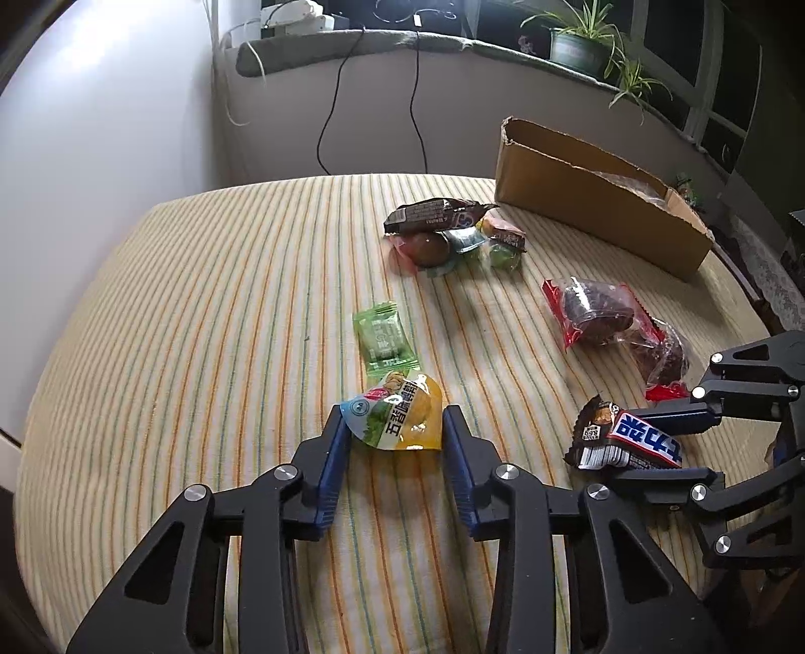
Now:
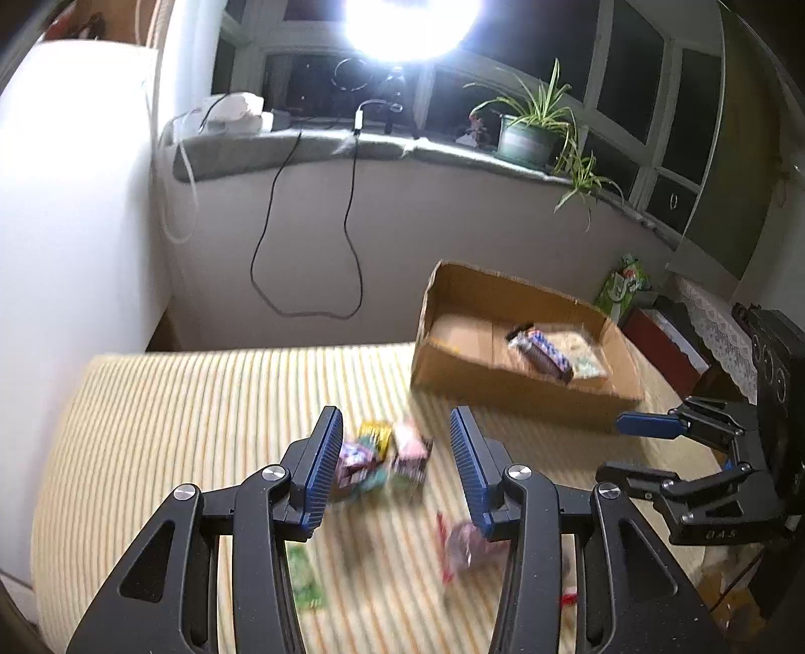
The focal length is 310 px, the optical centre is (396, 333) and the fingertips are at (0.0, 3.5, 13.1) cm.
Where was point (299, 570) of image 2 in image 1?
[387, 330]
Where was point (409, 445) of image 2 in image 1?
[504, 225]
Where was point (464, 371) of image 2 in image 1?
[548, 172]
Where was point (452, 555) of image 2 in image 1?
[568, 316]
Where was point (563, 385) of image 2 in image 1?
[639, 199]
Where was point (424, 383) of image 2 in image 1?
[508, 194]
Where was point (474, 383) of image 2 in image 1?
[558, 189]
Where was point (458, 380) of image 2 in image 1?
[541, 188]
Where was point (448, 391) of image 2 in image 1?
[531, 204]
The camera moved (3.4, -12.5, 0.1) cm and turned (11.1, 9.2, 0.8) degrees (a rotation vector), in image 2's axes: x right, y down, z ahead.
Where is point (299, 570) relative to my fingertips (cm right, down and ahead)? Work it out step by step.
Same point in image 1: (387, 330)
Lens distortion: too large to triangulate
Depth ≈ 15.2 cm
Right of the camera ≈ -6.4 cm
Down from the camera ≈ 15.6 cm
From the fingertips = (right, down, depth) - fingertips = (-6.4, 15.6, 15.2) - (0.0, 3.5, 13.1) = (-6.4, 12.1, 2.1) cm
Is that point where the fingertips would close? no
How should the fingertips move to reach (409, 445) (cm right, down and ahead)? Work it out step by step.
Same point in image 1: (504, 225)
Lens distortion: too large to triangulate
Depth ≈ 23.2 cm
Right of the camera ≈ 1.0 cm
Down from the camera ≈ 8.8 cm
From the fingertips = (right, down, depth) - fingertips = (1.0, 8.8, 23.2) - (0.0, 3.5, 13.1) = (1.0, 5.3, 10.1) cm
Is that point where the fingertips would close? no
